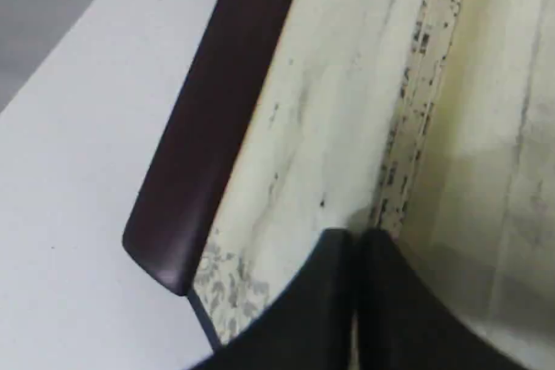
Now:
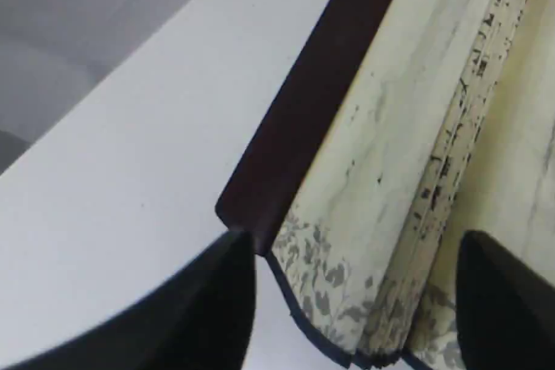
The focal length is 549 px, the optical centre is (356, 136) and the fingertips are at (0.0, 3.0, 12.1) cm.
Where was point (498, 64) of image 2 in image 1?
[445, 35]
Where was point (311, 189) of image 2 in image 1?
[231, 209]
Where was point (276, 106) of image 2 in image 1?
[179, 108]
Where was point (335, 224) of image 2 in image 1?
[261, 255]
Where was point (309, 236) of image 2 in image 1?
[233, 270]
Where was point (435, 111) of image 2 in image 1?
[379, 109]
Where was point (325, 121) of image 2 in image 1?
[240, 124]
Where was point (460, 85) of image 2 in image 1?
[405, 71]
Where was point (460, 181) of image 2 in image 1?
[409, 188]
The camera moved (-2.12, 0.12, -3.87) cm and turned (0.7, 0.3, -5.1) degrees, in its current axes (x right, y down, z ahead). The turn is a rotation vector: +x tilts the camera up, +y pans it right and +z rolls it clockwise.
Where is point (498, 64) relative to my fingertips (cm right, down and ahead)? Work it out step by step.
Same point in image 1: (445, 35)
Lens distortion: small
Corrected for the turn = (445, 35) rotated by (-0.7, -0.3, 5.1) degrees = (450, 50)
Disparity in x = 450 − 498 = -48 px
Pixels from centre = 450 − 356 = 94 px
Depth = (focal length × move right − pixels from centre × move ahead) / disparity = (549 × (-2.12) − 94 × (-3.87)) / (-48) = (-1163.88 − (-363.78)) / (-48) = -800.1 / (-48) = 16.7 cm
Right of the camera = (x − centre x) × depth / focal length = (498 − 356) × 16.7 / 549 = 4.3 cm
Down from the camera = (y − centre y) × depth / focal length = (64 − 136) × 16.7 / 549 = -2.2 cm
From the fingertips = (right, down, depth) − fingertips = (4.3, -2.2, 16.7) − (0.0, 3.0, 12.1) = (4.3, -5.2, 4.6) cm
If I closed now, would that point be between the fingertips? no
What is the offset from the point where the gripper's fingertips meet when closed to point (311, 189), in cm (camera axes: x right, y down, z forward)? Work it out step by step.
Same point in image 1: (231, 209)
Lens distortion: small
Corrected for the turn = (231, 209) rotated by (-0.7, -0.3, 5.1) degrees = (221, 204)
Disparity in x = 221 − 311 = -90 px
Pixels from centre = 221 − 356 = -135 px
Depth = (focal length × move right − pixels from centre × move ahead) / disparity = (549 × (-2.12) − (-135) × (-3.87)) / (-90) = (-1163.88 − 522.45) / (-90) = -1686.33 / (-90) = 18.7 cm
Right of the camera = (x − centre x) × depth / focal length = (311 − 356) × 18.7 / 549 = -1.5 cm
Down from the camera = (y − centre y) × depth / focal length = (189 − 136) × 18.7 / 549 = 1.8 cm
From the fingertips = (right, down, depth) − fingertips = (-1.5, 1.8, 18.7) − (0.0, 3.0, 12.1) = (-1.5, -1.2, 6.6) cm
If I closed now, would that point be between the fingertips? no
